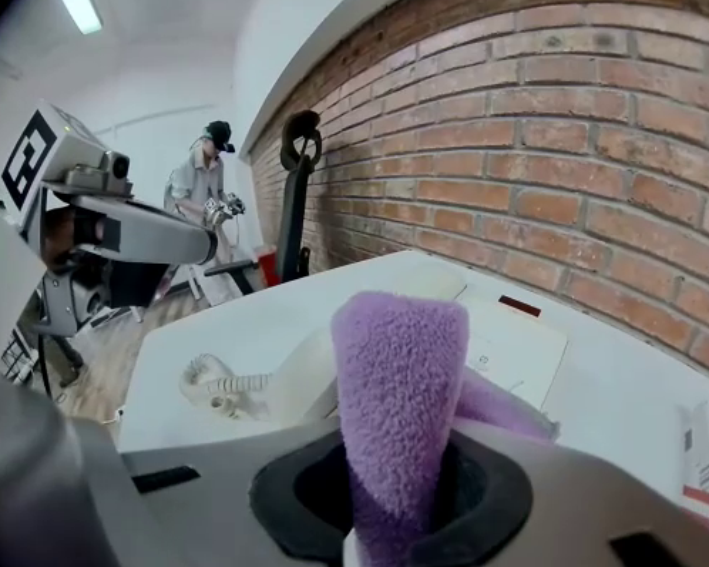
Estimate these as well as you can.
The distance between the lens and the phone @ (517, 346) is 12.3 cm.
As for the cloth @ (396, 399) and pixel (269, 261), the farther away is pixel (269, 261).
The z-distance from the camera to pixel (526, 127) is 24.9 cm.
From the viewpoint of this photo, pixel (229, 382) is 17.9 cm away.
The segment joining pixel (229, 382) and the phone @ (517, 346) has a length of 24.5 cm.
Comparing how far pixel (322, 247) and pixel (265, 363) are from the camera, the farther is pixel (322, 247).
Looking through the camera, pixel (385, 143) is about 54.6 cm away.
